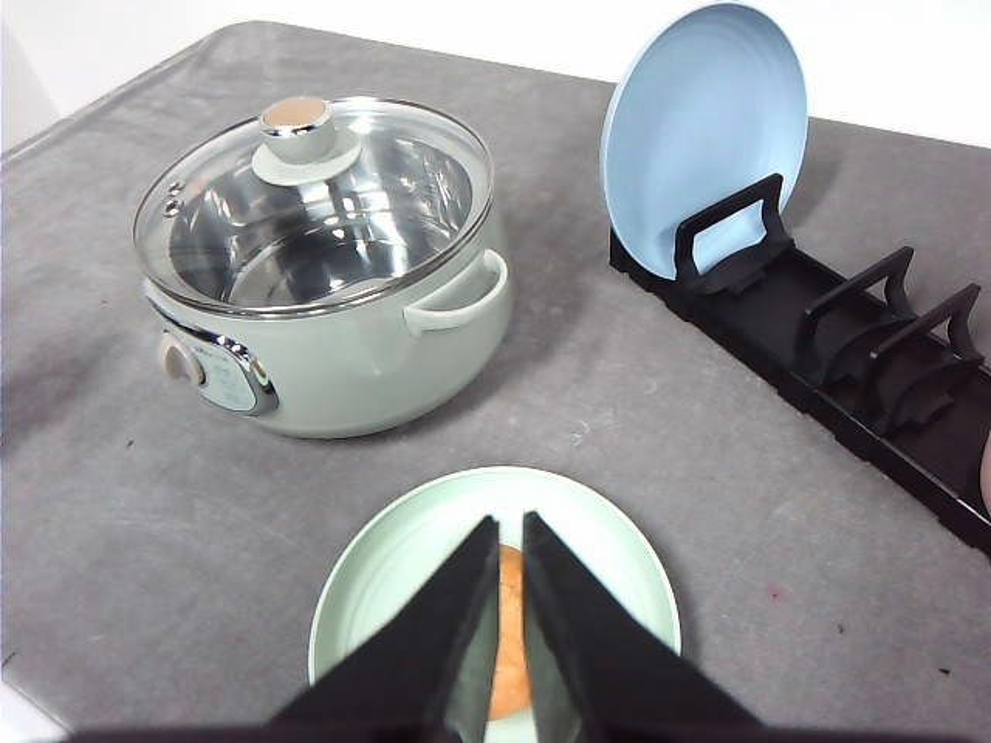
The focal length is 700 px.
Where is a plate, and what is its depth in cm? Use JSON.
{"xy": [706, 116], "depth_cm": 54.5}
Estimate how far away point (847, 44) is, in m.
0.69
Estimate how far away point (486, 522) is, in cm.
12.7
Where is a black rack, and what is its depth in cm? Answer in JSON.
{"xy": [900, 393], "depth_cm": 46.7}
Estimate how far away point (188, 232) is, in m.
0.48
